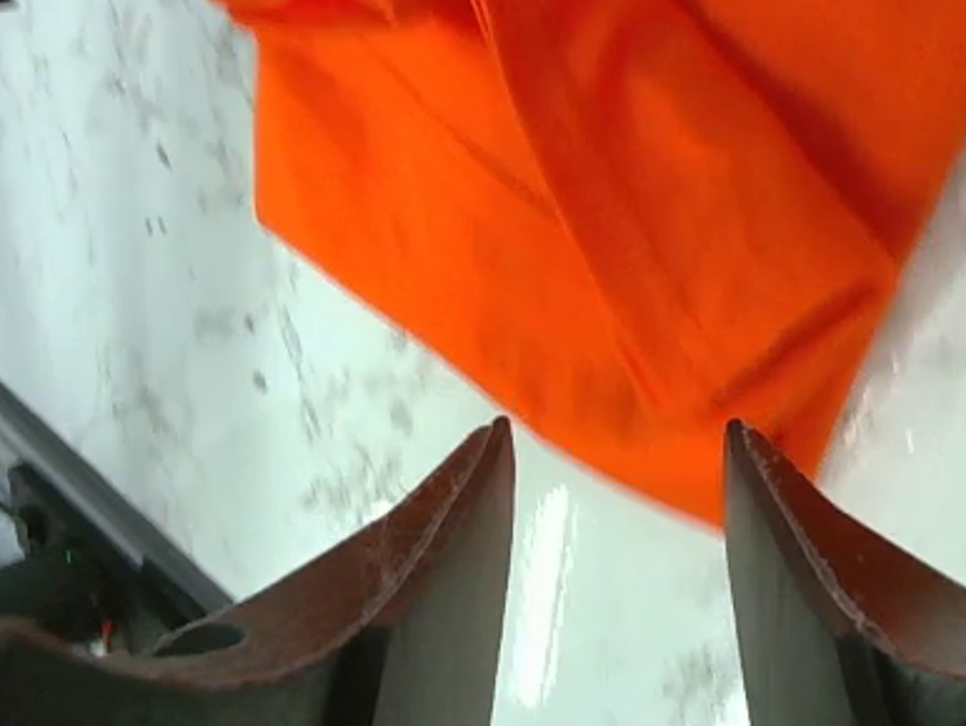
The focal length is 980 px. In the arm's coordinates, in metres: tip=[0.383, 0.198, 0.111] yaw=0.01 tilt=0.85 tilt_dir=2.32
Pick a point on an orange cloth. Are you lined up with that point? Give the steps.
Orange cloth: at (636, 6)
Where the gripper would land, going straight down: (822, 340)
Gap right in the picture ~ -0.054 m
Gap up in the picture ~ 0.068 m
Picture right, in the arm's axes = (cos(yaw), sin(yaw)) = (cos(0.01), sin(0.01)) = (1.000, 0.010)
Picture up, in the arm's axes = (-sin(yaw), cos(yaw)) = (-0.010, 1.000)
Move = gap right * picture right + gap up * picture up = -0.054 * (1.000, 0.010) + 0.068 * (-0.010, 1.000) = (-0.055, 0.067) m
New position = tip + move = (0.383, 0.198) + (-0.055, 0.067) = (0.328, 0.265) m
Length of the move = sqrt((-0.055)**2 + 0.067**2) = 0.087 m
Lined up (within 0.02 m)? 0.087 >= 0.02, so no
